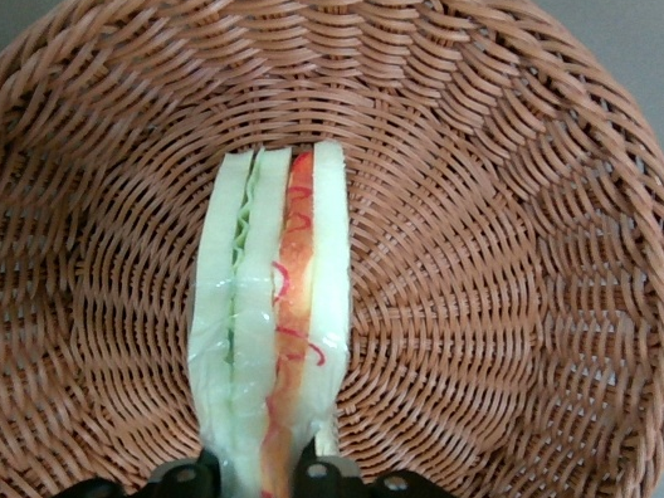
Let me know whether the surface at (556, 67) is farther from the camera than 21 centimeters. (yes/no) No
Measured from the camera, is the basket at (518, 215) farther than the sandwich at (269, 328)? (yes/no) Yes
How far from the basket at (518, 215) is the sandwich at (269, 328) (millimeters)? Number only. 132
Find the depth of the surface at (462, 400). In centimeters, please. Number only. 22.1
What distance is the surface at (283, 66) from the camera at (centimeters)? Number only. 20.2
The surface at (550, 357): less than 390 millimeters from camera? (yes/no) Yes
